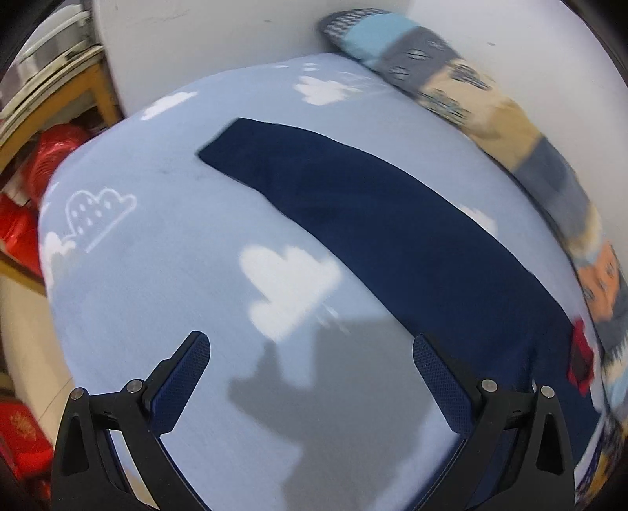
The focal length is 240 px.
How far does the camera sit from the point at (404, 250), in cm?
Answer: 24.5
How far does the camera sit from the point at (492, 313), in cm?
Answer: 23.3
How far does the camera sit from the point at (443, 304), in cm?
Answer: 22.8
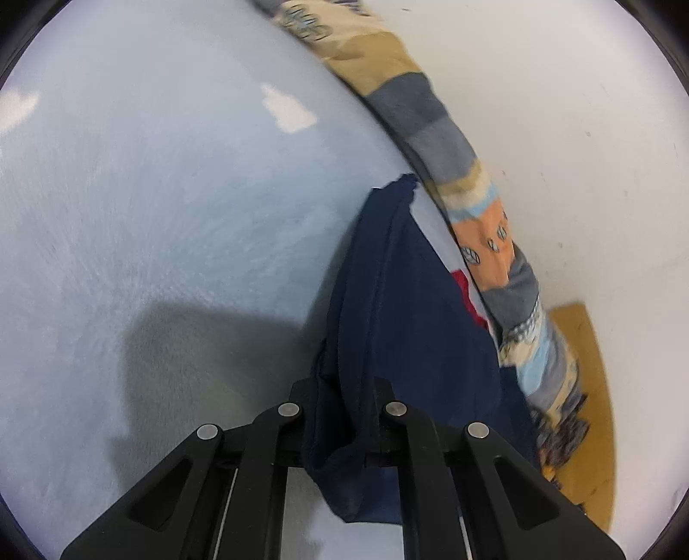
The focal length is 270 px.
How far does the camera sit from the point at (479, 305), in cm?
Answer: 53.9
How far does the camera sit from the point at (384, 343), in cm?
Answer: 19.2
How far does the camera sit from the point at (196, 334), in cm?
Answer: 10.9
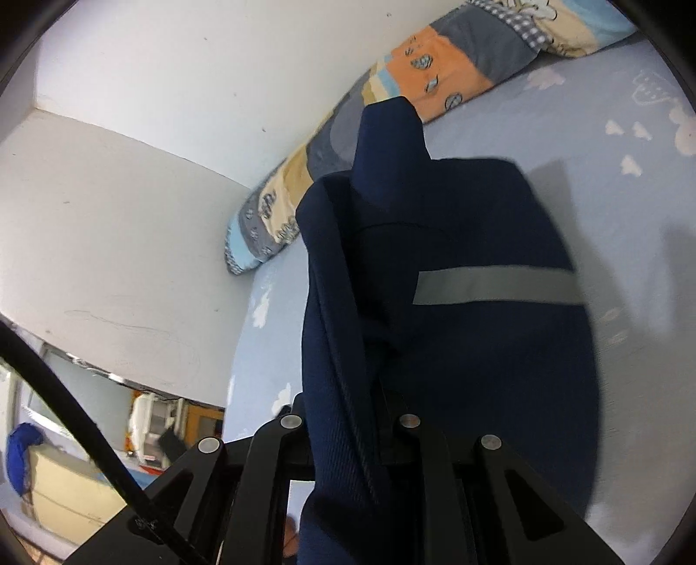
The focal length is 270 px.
How far does the camera sit from the point at (284, 358), in cm?
Answer: 63.6
How far does the camera sit from the point at (162, 391), in cm?
Answer: 73.8
How far does the camera sit from the point at (260, 486), in cm?
Answer: 4.8
